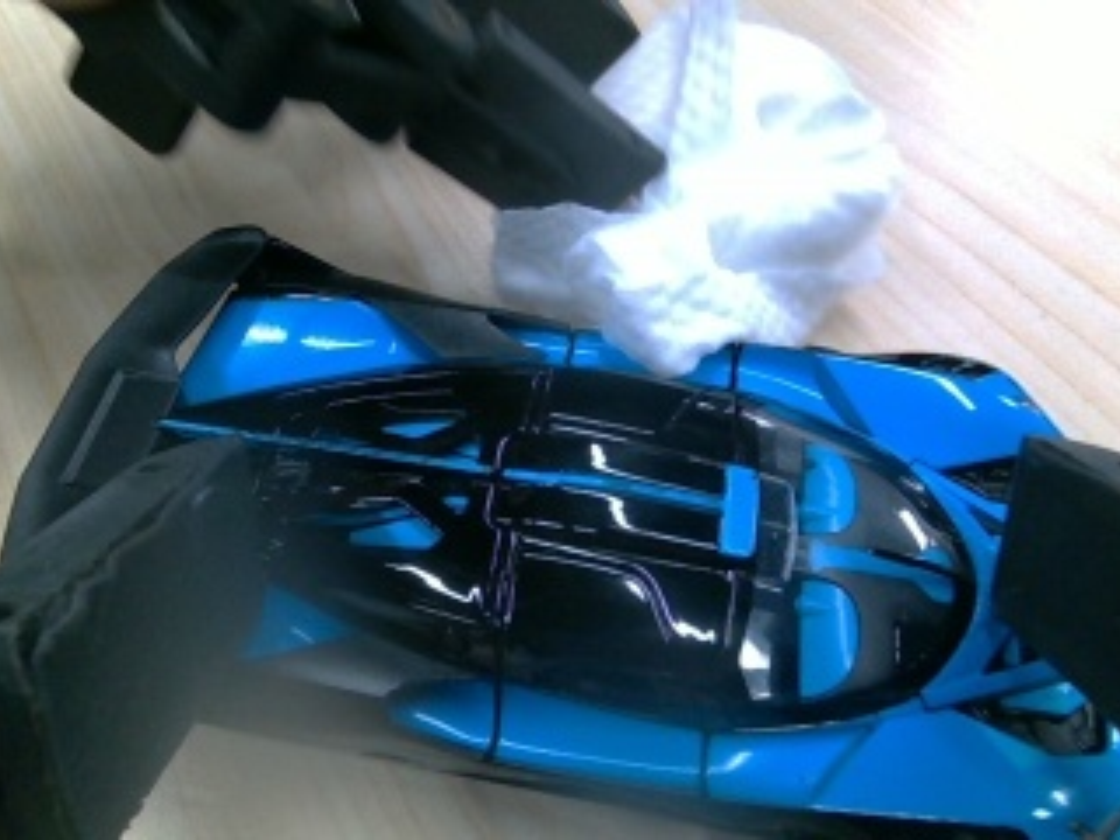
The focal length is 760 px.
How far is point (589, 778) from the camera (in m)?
0.088
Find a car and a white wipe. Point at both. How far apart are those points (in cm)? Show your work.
Car: at (631, 579), depth ≈ 8.7 cm
White wipe: at (698, 271), depth ≈ 11.4 cm
Difference across the image ≈ 4.2 cm
Depth difference = 11.4 − 8.7 = 2.7 cm
Total distance = √(difference across the image² + depth difference²) = √(4.2² + 2.7²) = 5.0 cm
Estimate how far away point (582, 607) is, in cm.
8.7
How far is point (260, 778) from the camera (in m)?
0.108
